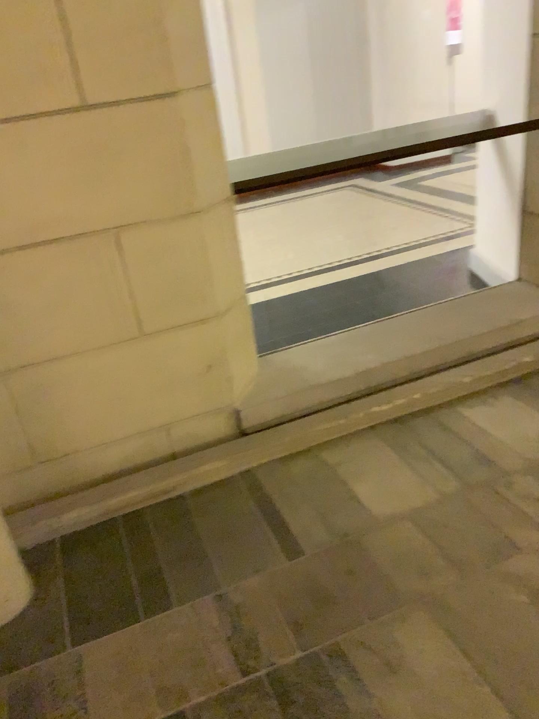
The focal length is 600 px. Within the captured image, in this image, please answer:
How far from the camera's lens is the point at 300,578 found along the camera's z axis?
175cm

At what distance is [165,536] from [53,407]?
2.09ft

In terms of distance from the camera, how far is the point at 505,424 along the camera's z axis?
7.57 ft

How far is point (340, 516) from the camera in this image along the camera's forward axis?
6.47ft

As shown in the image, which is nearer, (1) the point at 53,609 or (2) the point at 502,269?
(1) the point at 53,609

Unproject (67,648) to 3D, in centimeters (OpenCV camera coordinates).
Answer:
(-55, 81, 163)

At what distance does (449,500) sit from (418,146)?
1.75 metres

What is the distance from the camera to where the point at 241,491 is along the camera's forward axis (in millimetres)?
2160

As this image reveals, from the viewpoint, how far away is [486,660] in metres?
1.46

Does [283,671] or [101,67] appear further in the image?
[101,67]

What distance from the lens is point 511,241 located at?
11.0 ft

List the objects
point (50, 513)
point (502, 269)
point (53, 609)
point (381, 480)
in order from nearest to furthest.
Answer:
point (53, 609) → point (50, 513) → point (381, 480) → point (502, 269)

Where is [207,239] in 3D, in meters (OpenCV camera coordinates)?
(-0.22, -0.41, 2.14)

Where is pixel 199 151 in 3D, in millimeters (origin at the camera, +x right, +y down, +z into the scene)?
(-234, -679, 2029)

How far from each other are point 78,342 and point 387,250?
112 inches

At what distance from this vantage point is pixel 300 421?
7.94 ft

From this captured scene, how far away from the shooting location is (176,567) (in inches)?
73.0

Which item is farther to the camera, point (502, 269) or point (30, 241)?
point (502, 269)

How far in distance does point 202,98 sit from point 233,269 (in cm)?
60

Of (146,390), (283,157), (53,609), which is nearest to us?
(53,609)

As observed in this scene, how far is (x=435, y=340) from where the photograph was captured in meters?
2.74

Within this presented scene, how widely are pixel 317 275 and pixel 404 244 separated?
2.77 ft

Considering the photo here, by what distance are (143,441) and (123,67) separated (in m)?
1.34
